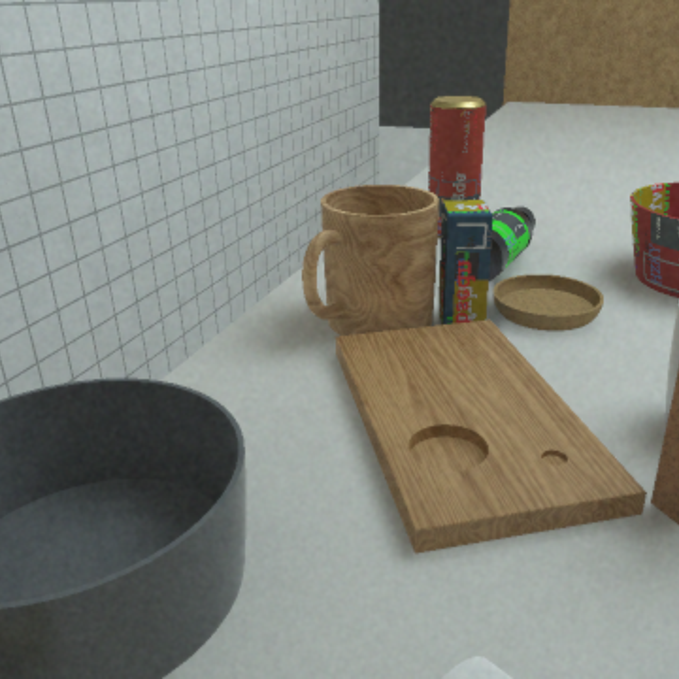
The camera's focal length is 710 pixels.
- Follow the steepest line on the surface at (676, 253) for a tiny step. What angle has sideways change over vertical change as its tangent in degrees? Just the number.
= 12
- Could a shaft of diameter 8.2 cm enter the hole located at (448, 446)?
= Nope.
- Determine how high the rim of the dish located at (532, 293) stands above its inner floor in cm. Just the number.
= 1.1
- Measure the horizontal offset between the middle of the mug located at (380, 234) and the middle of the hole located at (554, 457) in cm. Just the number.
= 21.9
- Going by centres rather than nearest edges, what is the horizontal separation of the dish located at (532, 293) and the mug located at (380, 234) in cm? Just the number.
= 13.2
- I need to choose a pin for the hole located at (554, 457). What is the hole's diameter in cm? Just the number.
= 1.3
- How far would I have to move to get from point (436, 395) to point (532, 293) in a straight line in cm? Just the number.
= 20.2
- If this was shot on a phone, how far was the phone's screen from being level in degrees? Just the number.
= 64
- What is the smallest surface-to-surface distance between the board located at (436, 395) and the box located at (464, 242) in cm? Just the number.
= 0.7
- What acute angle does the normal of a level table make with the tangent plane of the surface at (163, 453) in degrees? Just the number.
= 6
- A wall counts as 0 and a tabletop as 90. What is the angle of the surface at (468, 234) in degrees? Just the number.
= 0
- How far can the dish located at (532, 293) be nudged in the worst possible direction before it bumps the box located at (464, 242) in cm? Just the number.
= 1.2
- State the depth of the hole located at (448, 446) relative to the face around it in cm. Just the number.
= 0.8
